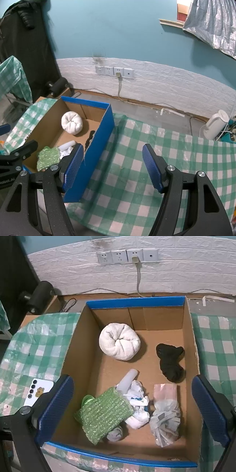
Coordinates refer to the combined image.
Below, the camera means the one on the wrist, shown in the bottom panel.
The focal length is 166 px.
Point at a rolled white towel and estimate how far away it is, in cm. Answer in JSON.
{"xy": [119, 341], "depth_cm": 35.5}
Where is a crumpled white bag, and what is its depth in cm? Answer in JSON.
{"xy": [137, 401], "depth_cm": 28.1}
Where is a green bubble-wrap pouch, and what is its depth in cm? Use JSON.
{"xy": [103, 414], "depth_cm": 27.2}
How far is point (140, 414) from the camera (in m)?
0.26
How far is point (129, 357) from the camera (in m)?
0.35
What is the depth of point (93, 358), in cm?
38.9
